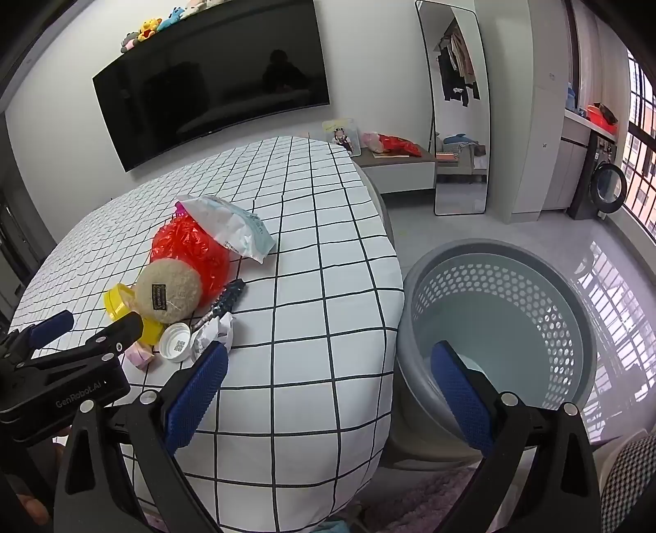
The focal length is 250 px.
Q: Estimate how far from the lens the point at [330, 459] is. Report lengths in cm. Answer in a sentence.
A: Measured from the camera, the point at [330, 459] is 13.8 cm away.
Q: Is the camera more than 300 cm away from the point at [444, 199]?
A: Nope
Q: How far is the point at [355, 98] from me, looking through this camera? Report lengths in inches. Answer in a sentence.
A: Measured from the camera, the point at [355, 98] is 46.4 in away.
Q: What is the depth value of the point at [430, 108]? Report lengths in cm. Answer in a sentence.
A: The point at [430, 108] is at a depth of 121.0 cm.
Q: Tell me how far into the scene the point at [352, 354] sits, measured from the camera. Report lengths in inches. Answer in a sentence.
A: In this image, the depth of the point at [352, 354] is roughly 7.4 in.
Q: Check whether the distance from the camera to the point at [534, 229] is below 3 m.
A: Yep
